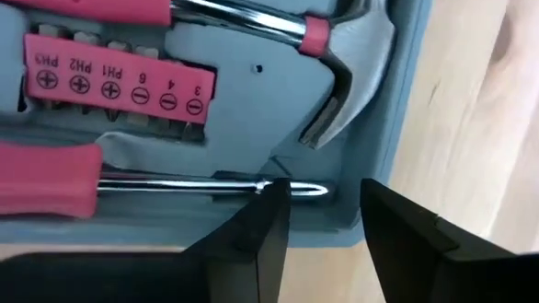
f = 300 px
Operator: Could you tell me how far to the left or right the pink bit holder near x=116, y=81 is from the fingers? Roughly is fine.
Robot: Approximately 7 centimeters to the left.
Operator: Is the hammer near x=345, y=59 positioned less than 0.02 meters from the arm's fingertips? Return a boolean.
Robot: False
